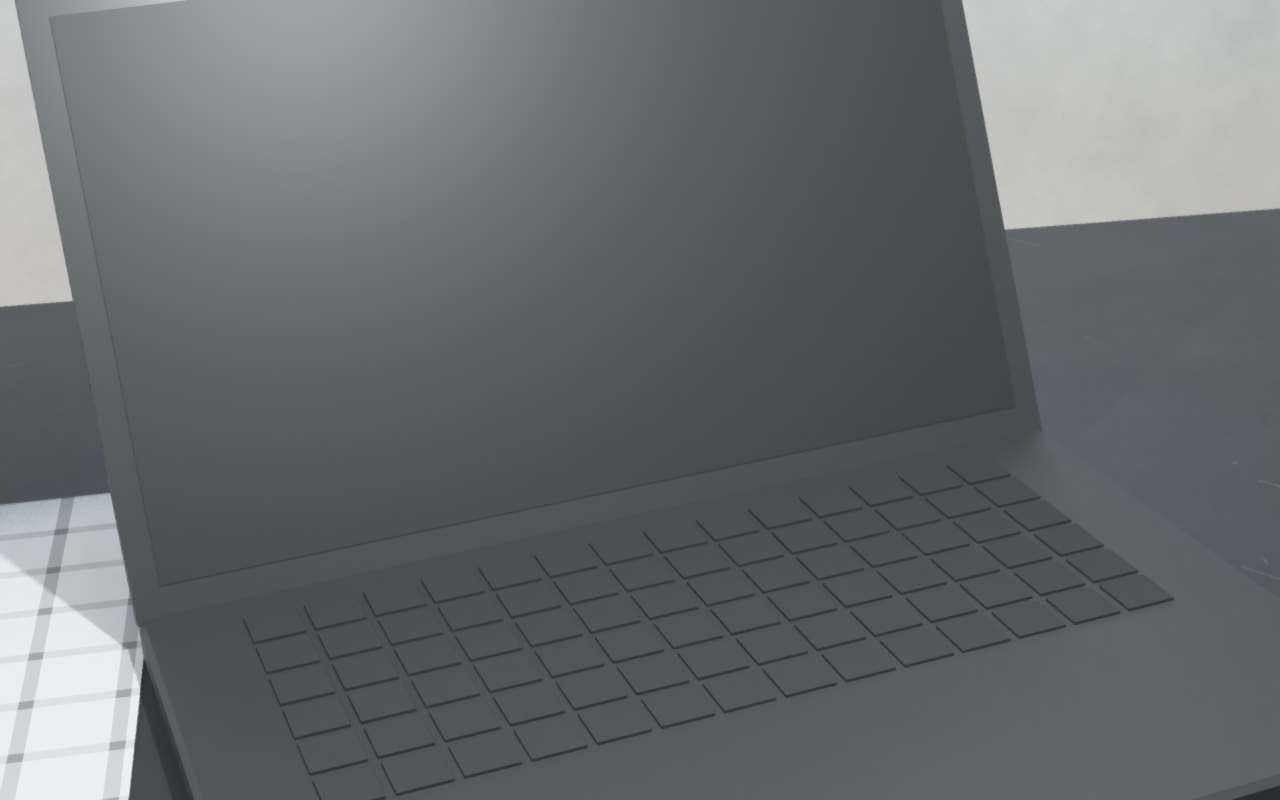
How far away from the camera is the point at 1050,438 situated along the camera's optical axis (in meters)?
0.72

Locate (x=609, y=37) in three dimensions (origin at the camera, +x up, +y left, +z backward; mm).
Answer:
(123, 10, -683)

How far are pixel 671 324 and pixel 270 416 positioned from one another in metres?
0.14

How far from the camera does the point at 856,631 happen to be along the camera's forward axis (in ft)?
1.97

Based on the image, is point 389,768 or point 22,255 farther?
point 22,255

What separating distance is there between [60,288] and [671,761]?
593 mm

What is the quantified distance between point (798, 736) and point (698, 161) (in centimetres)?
22.4

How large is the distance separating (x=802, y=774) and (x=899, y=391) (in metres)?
0.21

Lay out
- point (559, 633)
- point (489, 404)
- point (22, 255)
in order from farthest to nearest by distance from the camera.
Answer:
1. point (22, 255)
2. point (489, 404)
3. point (559, 633)

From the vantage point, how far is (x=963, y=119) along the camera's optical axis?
2.379ft

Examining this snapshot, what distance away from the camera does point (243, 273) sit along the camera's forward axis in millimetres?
641

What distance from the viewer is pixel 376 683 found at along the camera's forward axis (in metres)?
0.59

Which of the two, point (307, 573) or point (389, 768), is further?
point (307, 573)

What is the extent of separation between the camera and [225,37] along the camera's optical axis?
642mm

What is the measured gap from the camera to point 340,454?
0.65m

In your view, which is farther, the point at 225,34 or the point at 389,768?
the point at 225,34

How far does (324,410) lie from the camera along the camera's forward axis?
647mm

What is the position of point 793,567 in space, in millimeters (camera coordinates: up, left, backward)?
(-53, -49, -639)

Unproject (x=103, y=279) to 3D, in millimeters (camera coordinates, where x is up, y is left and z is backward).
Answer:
(38, 167, -627)

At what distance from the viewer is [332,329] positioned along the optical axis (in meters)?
0.65

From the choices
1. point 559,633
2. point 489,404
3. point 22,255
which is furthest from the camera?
point 22,255

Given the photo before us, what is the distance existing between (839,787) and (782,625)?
0.09 m

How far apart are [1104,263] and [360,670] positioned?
461mm
